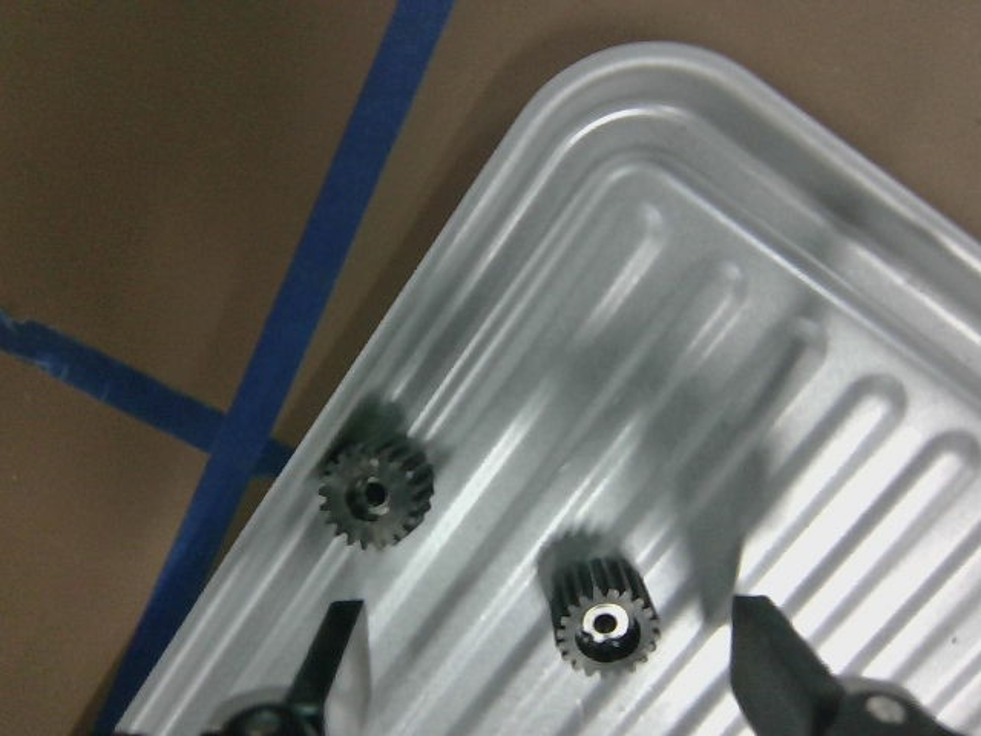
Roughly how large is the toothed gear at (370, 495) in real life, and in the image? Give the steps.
Real size ≈ 2.2 cm
Edge pixels: (322, 505), (430, 484)
Size in pixels = √((430 − 322)² + (505 − 484)²) = 110 px
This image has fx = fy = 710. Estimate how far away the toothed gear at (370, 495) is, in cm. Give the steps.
Distance from the camera = focal length × real size / size in pixels = 710 × 2.2 / 110 = 14.2 cm
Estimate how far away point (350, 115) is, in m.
0.141
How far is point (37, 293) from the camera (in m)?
0.151
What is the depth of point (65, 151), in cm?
14.5
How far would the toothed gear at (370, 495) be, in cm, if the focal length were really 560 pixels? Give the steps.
Distance from the camera = focal length × real size / size in pixels = 560 × 2.2 / 110 = 11.2 cm
